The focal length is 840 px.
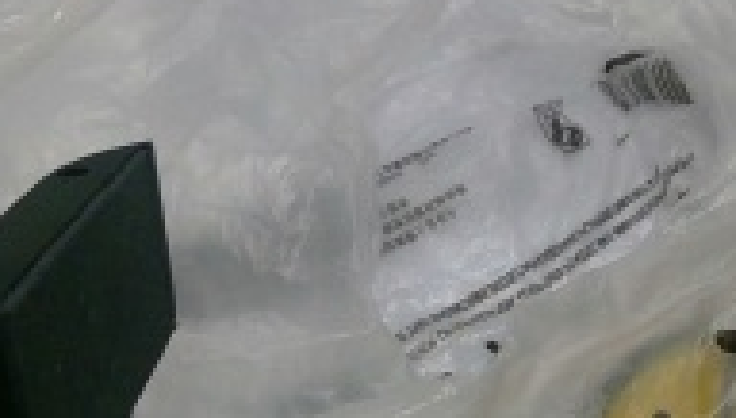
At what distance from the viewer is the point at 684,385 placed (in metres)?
0.218

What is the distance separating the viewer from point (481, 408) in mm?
219

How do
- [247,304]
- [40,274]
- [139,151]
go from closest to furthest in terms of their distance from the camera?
1. [40,274]
2. [139,151]
3. [247,304]

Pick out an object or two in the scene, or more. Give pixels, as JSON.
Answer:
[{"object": "crumpled clear plastic bag", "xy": [454, 105]}]

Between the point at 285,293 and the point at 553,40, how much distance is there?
150 millimetres

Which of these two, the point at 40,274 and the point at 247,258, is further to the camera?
the point at 247,258

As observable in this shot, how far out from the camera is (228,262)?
229mm

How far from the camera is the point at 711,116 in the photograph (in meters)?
0.307

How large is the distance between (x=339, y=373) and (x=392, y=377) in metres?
0.014

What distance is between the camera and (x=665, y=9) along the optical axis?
1.066 ft

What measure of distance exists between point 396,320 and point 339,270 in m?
0.021

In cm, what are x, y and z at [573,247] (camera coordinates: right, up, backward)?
(6.4, -1.2, -25.7)

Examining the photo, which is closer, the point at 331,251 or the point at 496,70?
the point at 331,251

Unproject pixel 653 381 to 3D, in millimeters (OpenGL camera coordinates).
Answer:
(78, -47, -222)

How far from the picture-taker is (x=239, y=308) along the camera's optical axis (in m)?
0.222

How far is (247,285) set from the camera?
0.226 meters

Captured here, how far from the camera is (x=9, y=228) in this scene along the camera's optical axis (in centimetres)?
8.5

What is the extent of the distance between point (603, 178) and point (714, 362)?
7.9cm
